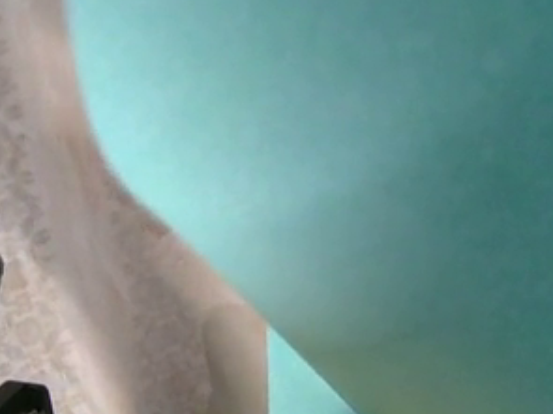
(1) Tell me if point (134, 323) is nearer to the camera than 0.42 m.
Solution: Yes
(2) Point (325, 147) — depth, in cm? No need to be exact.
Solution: 9 cm
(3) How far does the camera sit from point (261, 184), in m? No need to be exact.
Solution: 0.10 m
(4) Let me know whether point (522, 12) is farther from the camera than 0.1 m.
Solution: No
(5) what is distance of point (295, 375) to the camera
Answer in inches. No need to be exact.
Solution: 4 in
